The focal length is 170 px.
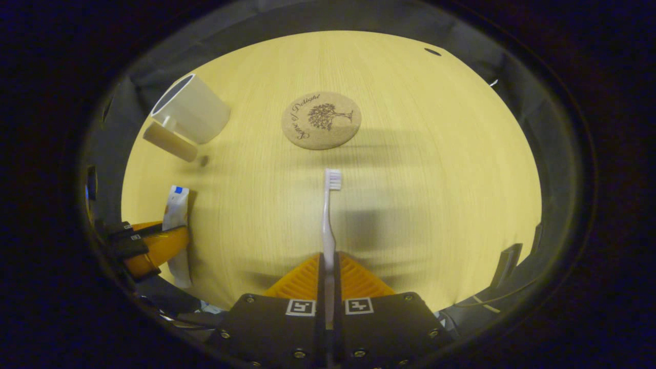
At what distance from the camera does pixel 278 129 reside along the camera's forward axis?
0.18 metres

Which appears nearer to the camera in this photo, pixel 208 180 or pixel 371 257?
pixel 371 257

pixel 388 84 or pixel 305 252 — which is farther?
pixel 388 84

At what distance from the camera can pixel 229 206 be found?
169 mm

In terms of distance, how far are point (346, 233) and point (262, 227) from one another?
89 mm

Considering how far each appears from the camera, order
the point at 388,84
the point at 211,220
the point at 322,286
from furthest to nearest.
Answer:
1. the point at 388,84
2. the point at 211,220
3. the point at 322,286

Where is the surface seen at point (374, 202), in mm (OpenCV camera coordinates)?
(47, 15, 162)

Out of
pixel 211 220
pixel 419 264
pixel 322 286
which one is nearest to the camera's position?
pixel 322 286

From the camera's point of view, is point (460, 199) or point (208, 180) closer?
point (460, 199)

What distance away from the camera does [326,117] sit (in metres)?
0.18

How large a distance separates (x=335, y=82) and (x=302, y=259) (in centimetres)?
27.5

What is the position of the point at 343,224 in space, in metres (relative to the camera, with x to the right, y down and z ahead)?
(0.014, 0.039, 0.160)

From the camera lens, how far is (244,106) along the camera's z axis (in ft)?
0.65

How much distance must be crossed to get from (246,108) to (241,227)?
0.19 metres

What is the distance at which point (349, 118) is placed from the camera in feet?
0.59

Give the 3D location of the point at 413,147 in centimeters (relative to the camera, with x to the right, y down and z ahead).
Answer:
(10.1, -5.6, 17.1)

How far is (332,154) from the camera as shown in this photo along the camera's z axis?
175 mm

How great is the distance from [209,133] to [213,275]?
0.735 feet

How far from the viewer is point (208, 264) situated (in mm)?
155

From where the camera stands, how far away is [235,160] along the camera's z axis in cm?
18.0

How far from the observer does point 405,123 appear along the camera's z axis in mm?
178

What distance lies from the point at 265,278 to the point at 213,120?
0.771ft

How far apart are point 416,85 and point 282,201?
290mm
